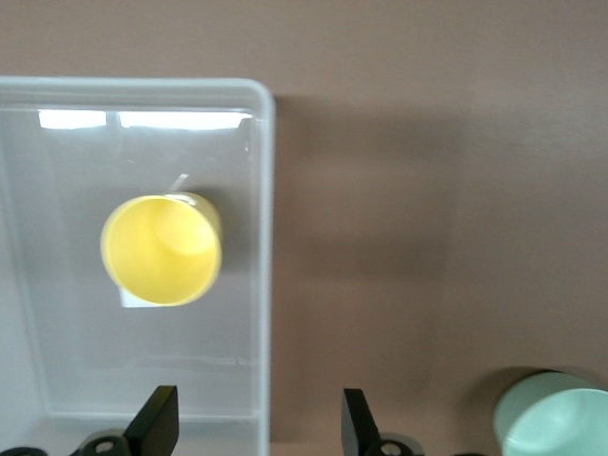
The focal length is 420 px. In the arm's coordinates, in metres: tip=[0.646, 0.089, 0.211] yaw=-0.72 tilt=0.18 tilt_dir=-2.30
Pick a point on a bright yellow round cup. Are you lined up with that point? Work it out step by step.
Bright yellow round cup: at (159, 238)
Spot straight below the gripper: (271, 303)
Error right in the image ≈ -0.095 m
Error up in the image ≈ 0.032 m
Image right, in the arm's axes = (cos(yaw), sin(yaw)) = (cos(-0.72), sin(-0.72)) = (0.752, -0.659)
Image up, in the arm's axes = (-sin(yaw), cos(yaw)) = (0.659, 0.752)
Move = error right × image right + error up × image up = -0.095 × (0.752, -0.659) + 0.032 × (0.659, 0.752) = (-0.050, 0.087) m
New position = tip + move = (0.646, 0.089) + (-0.050, 0.087) = (0.596, 0.176) m
Distance to move = √((-0.050)² + 0.087²) = 0.100 m
Lined up (within 0.02 m)? 0.100 ≥ 0.02, so no
